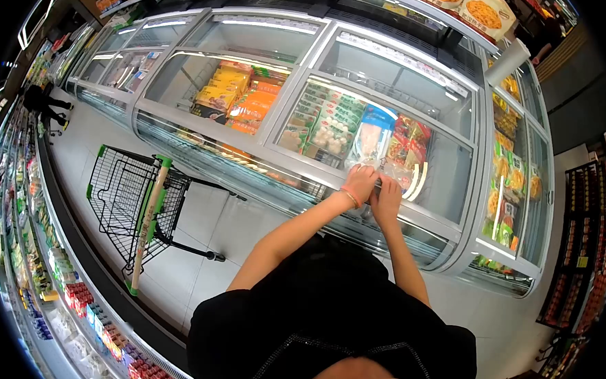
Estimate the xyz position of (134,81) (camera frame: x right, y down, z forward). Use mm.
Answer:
(-1238, -782, 1014)

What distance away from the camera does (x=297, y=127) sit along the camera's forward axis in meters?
1.019

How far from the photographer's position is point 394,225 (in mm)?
479

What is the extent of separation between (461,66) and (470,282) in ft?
3.358

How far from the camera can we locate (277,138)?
2.107 ft

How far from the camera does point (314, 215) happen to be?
44.1cm

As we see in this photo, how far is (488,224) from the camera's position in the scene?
0.770 meters

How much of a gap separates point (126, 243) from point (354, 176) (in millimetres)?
1066

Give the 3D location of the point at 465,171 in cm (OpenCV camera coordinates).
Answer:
(59.6, -6.3, 60.3)

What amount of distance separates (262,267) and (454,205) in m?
0.654

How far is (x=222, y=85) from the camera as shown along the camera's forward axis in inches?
41.27

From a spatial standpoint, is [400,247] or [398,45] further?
[398,45]

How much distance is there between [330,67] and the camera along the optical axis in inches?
39.07

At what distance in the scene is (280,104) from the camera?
0.635 meters

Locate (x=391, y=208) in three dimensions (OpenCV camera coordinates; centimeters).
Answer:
(22.4, 4.9, 50.0)

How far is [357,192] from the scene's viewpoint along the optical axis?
0.487 meters

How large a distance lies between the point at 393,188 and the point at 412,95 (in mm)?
670

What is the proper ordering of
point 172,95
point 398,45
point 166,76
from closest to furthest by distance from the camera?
1. point 398,45
2. point 166,76
3. point 172,95

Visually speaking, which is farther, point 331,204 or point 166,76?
point 166,76

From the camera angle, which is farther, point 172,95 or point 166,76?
point 172,95

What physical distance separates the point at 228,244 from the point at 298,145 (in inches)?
36.60

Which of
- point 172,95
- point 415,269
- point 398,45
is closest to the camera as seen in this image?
point 415,269

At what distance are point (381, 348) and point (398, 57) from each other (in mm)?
958
